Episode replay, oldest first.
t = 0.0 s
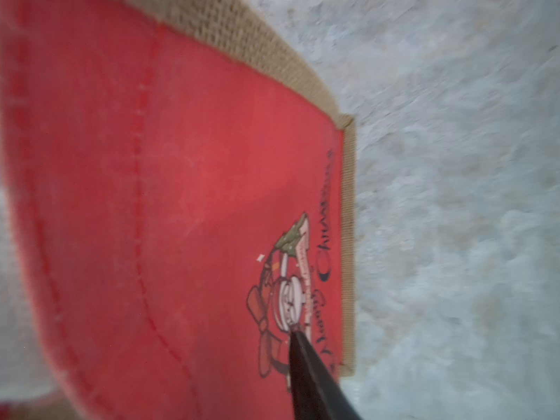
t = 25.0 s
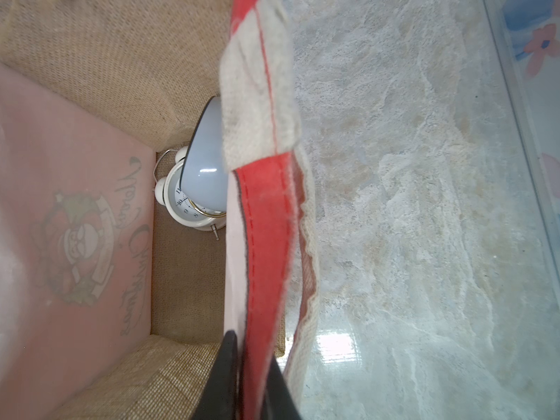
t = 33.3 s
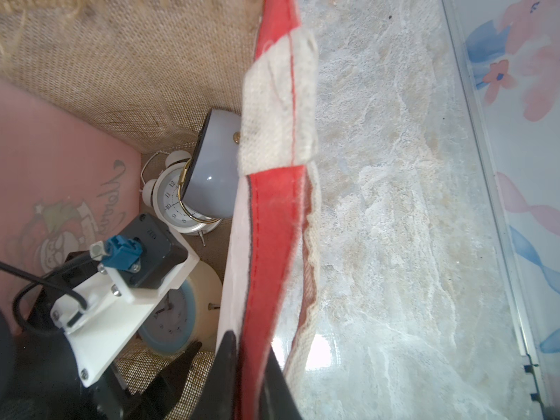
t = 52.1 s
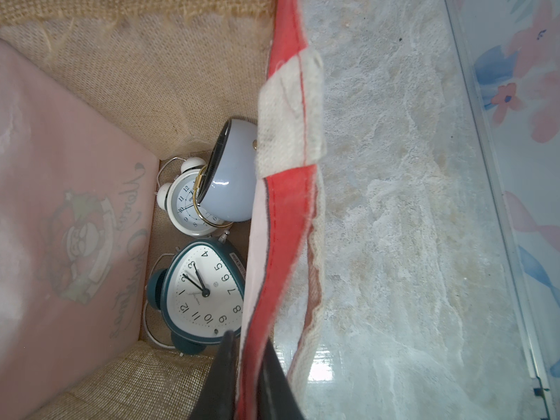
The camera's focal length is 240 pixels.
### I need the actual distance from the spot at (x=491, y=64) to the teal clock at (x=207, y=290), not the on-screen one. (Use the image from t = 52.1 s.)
about 46.5 cm

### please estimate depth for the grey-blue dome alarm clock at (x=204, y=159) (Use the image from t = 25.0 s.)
about 17.4 cm

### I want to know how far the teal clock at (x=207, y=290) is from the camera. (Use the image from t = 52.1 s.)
about 21.2 cm

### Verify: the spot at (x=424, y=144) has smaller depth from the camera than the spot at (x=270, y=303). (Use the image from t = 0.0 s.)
no

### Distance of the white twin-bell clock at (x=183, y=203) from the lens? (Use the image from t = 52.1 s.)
about 28.3 cm

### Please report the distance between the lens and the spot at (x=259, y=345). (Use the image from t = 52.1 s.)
about 7.4 cm

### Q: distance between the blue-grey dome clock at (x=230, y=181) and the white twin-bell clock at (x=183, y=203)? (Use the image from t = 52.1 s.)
about 11.4 cm

